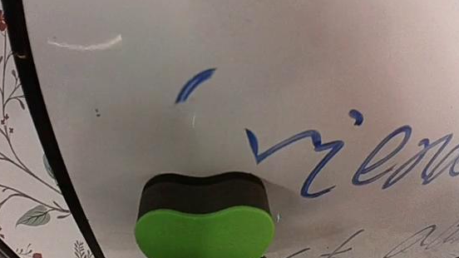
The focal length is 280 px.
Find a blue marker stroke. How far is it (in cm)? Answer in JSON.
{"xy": [206, 75], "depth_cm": 6.6}
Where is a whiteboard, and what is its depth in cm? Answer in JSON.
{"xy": [288, 51], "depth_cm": 6.1}
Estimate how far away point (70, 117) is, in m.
0.070
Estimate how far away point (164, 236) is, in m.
0.073
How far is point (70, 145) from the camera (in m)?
0.076
